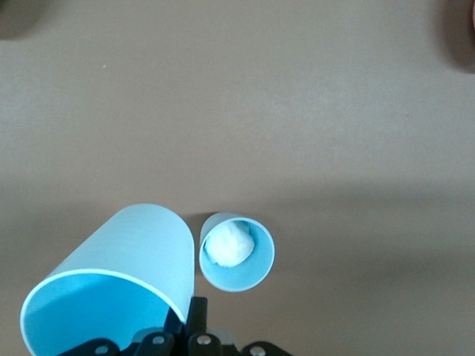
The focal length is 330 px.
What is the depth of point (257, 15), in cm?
36.3
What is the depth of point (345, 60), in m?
0.385
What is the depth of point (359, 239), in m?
0.430
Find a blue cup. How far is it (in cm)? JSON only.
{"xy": [115, 289], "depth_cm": 19.0}
